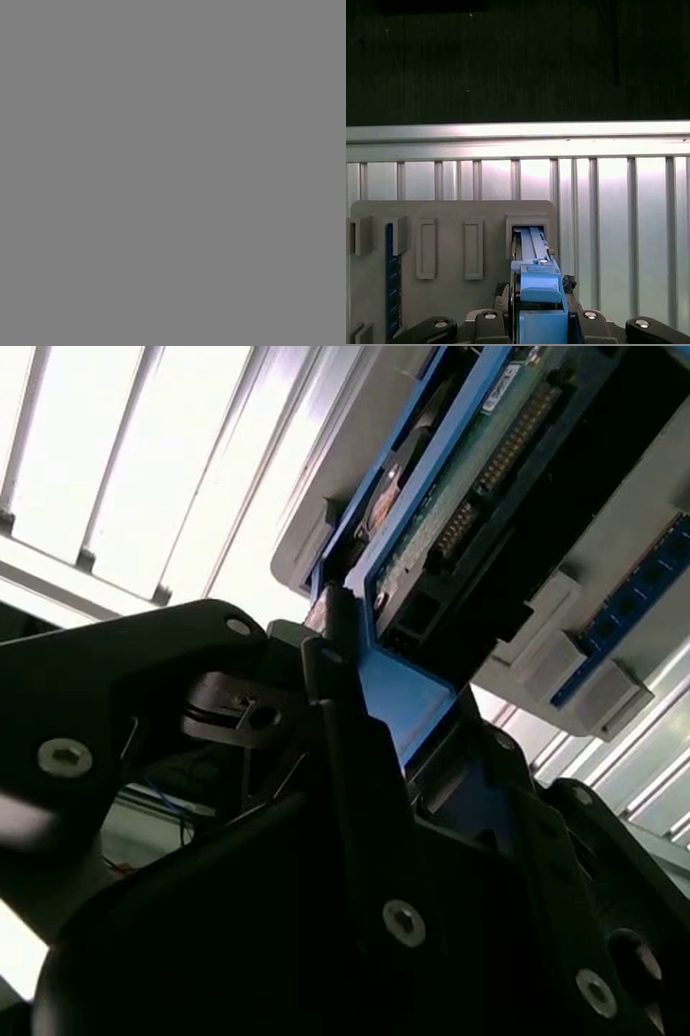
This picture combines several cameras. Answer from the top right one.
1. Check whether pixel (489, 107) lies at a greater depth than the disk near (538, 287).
yep
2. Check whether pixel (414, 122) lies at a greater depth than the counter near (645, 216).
yep
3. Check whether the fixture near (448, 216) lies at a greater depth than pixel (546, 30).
nope
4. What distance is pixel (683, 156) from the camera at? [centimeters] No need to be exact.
29 centimeters from the camera.
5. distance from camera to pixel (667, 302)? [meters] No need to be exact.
Its depth is about 0.29 meters.
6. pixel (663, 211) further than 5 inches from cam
yep
